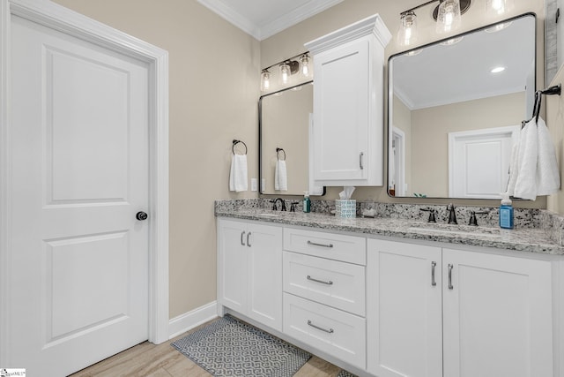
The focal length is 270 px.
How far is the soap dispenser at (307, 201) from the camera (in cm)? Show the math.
Edge pixels: (307, 190), (307, 212)
Physical span ~ 18.9 cm
Apparent span = 212 - 190 = 22 px
Depth = focal length * physical span / apparent span = 270 * 18.9 / 22 = 232.0 cm
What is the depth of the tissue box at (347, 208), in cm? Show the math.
Edge pixels: (335, 208), (356, 208)
Physical span ~ 15.9 cm
Apparent span = 356 - 335 = 21 px
Depth = focal length * physical span / apparent span = 270 * 15.9 / 21 = 204.4 cm
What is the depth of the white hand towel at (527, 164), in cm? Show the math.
Edge pixels: (534, 118), (526, 199)
Physical span ~ 38.3 cm
Apparent span = sqrt((534 - 526)**2 + (199 - 118)**2) = 81 px
Depth = focal length * physical span / apparent span = 270 * 38.3 / 81 = 127.7 cm
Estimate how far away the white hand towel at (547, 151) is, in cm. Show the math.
Edge pixels: (541, 117), (542, 195)
Physical span ~ 35.7 cm
Apparent span = sqrt((542 - 541)**2 + (195 - 117)**2) = 78 px
Depth = focal length * physical span / apparent span = 270 * 35.7 / 78 = 123.6 cm
